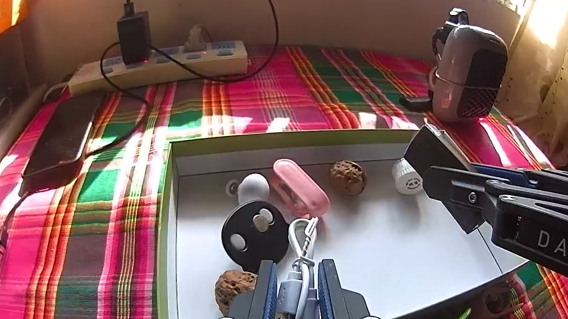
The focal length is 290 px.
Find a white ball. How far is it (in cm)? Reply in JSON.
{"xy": [254, 186], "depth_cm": 18.6}
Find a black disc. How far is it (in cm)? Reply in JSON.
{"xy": [254, 235], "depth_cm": 16.6}
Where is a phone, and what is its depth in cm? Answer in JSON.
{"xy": [61, 139], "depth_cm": 22.0}
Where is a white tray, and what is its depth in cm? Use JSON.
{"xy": [409, 252], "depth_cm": 19.3}
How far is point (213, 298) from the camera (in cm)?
15.6
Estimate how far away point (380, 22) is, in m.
0.453
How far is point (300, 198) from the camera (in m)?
0.187
